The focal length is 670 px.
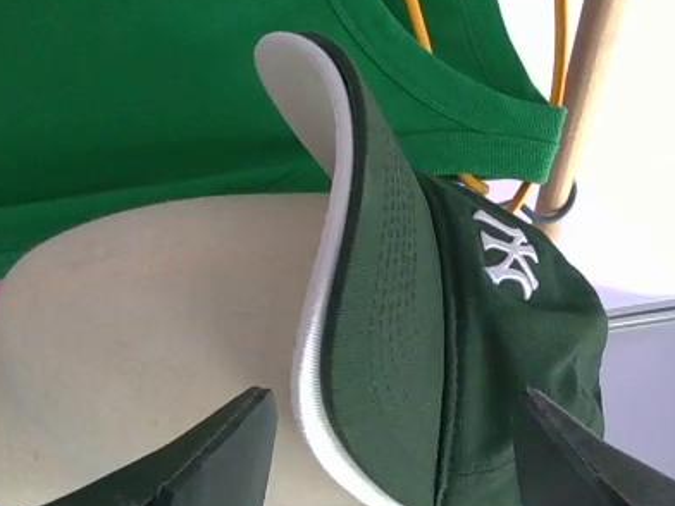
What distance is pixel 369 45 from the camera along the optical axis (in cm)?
35.5

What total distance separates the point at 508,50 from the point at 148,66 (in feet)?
0.63

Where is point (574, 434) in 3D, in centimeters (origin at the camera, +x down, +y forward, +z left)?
(3.0, 10.7, -4.0)

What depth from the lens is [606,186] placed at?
0.85 metres

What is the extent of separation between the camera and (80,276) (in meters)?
0.23

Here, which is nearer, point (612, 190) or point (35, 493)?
point (35, 493)

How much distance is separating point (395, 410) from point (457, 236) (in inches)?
2.81

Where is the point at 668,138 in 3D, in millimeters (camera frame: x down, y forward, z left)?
(-141, 793, -405)

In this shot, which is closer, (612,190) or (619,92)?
(619,92)

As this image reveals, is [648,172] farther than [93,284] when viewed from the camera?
Yes

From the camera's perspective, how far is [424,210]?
220mm

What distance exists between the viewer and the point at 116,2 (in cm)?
35.2

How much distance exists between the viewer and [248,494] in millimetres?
125

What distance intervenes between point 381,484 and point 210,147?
0.22 meters

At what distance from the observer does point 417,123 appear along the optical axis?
36.6cm

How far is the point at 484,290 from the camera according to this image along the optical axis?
0.757 ft

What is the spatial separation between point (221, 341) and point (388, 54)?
20.0cm

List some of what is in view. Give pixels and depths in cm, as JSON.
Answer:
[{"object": "cap", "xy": [524, 341], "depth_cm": 23.4}]
